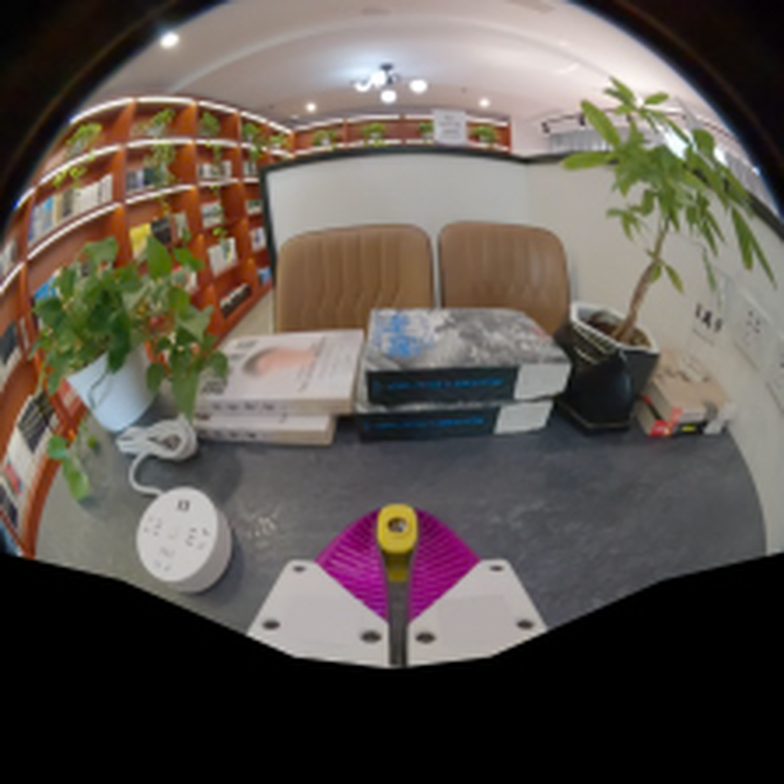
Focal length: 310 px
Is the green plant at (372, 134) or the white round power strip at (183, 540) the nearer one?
white round power strip
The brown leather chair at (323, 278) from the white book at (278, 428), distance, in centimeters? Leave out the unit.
54.5
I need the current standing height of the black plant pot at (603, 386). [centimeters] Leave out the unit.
11.1
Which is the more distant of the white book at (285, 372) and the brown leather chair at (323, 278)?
brown leather chair
